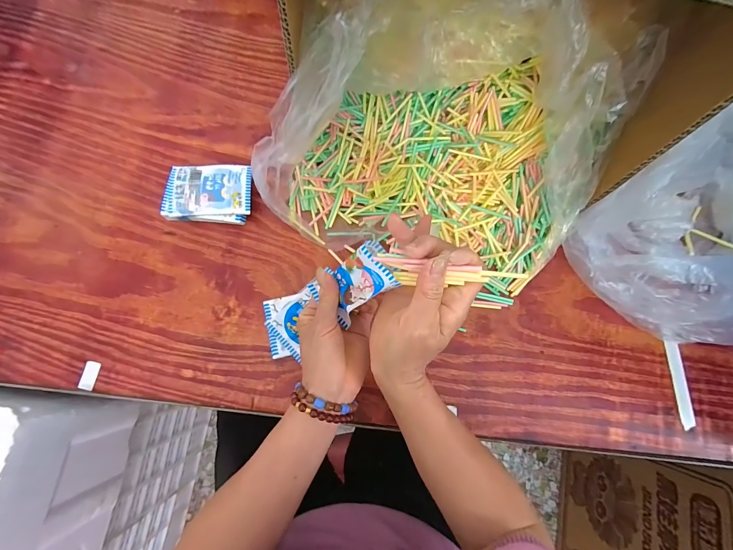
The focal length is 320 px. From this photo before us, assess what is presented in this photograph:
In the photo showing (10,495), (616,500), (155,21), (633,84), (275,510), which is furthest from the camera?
(616,500)

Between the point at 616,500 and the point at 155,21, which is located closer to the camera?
the point at 155,21

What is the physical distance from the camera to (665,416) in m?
0.398

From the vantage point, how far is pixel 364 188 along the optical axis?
17.01 inches

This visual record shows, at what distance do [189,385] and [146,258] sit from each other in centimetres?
17.6

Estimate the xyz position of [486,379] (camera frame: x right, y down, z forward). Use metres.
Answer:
(0.149, 0.130, 0.400)

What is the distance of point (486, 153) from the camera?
0.424 m

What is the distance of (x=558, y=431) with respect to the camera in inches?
15.32

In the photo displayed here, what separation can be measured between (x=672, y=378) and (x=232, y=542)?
52.5cm

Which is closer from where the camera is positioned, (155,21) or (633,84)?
(633,84)

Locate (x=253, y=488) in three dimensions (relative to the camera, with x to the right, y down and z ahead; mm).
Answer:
(-99, 188, 283)

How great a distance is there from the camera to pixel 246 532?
27.1 cm

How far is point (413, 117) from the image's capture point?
0.420 metres

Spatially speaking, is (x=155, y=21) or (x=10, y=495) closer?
(x=10, y=495)

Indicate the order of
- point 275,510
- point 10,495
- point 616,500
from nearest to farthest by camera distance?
point 275,510 → point 10,495 → point 616,500

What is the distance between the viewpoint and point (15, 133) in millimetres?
455

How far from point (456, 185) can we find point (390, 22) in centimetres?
19.2

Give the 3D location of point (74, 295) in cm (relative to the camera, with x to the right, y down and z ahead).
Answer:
(-37.0, 2.6, 40.9)

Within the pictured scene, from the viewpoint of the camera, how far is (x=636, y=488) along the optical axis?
2.280 ft

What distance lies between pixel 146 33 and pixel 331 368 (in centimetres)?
58.9

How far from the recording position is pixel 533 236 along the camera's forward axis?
0.411 metres

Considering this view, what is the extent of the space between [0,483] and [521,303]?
0.631m

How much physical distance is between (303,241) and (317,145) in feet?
0.435
